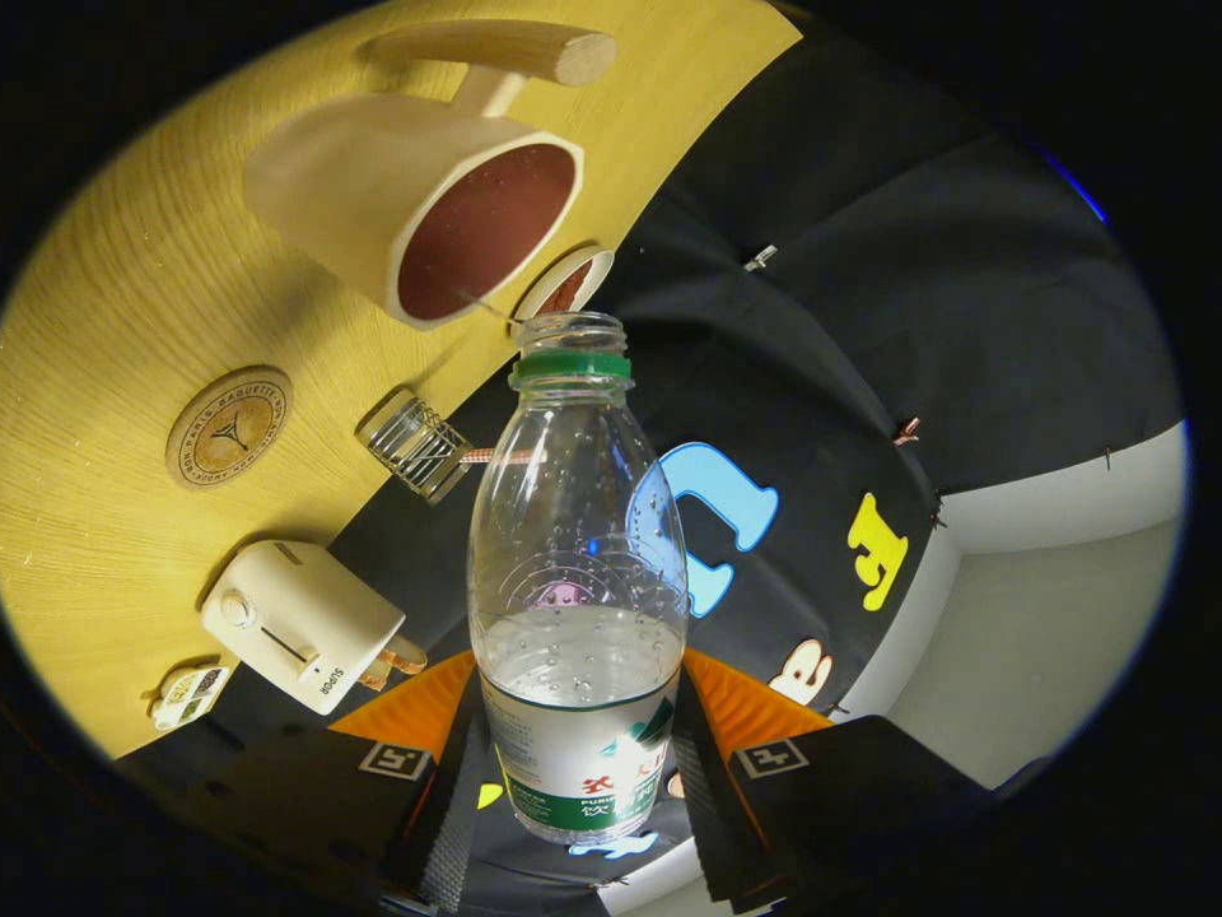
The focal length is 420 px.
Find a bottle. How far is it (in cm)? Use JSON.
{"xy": [575, 568], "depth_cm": 8.9}
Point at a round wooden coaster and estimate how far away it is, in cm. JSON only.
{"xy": [231, 422], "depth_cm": 18.0}
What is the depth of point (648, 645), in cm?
9.2
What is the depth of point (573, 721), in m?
0.085
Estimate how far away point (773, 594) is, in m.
0.826
